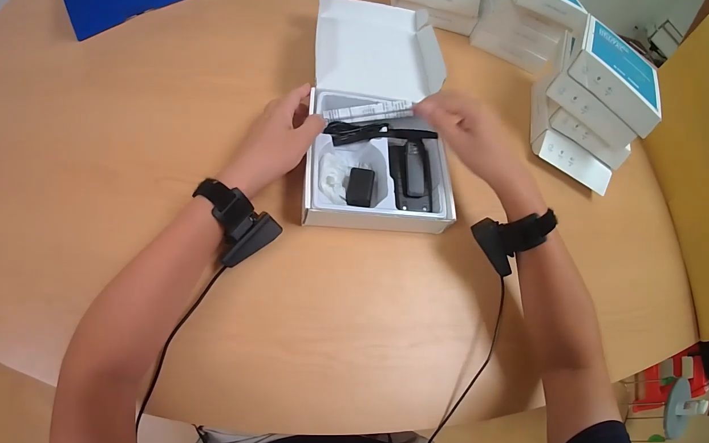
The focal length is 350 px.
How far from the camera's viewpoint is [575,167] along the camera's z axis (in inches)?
20.94

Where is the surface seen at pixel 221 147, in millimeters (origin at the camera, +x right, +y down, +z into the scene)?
(-169, -94, 417)

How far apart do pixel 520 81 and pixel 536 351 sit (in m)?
0.531

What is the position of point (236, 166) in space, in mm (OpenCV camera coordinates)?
(-117, -54, 332)

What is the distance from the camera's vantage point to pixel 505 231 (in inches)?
14.87

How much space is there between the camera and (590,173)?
1.745 ft

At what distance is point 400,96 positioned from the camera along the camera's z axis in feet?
1.491

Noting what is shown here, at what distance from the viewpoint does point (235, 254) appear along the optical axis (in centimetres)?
34.9

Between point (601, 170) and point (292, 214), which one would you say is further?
point (601, 170)

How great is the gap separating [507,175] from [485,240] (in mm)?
80

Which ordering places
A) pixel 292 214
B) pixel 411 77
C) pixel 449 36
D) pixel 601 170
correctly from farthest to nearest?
pixel 449 36
pixel 601 170
pixel 411 77
pixel 292 214

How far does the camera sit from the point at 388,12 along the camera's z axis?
527mm

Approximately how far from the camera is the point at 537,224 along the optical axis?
354mm

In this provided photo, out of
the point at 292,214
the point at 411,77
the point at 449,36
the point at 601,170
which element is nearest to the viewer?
the point at 292,214

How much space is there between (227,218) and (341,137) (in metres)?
0.208

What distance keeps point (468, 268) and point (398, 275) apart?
106 millimetres

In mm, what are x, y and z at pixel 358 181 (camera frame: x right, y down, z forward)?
(5, -49, 422)

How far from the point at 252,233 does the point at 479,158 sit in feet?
0.863

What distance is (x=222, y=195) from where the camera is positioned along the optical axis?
31.2 cm

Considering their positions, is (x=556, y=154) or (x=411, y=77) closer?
(x=411, y=77)

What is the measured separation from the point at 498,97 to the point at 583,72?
0.182 m

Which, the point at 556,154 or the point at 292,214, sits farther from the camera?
the point at 556,154

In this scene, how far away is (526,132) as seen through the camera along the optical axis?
57.2 cm
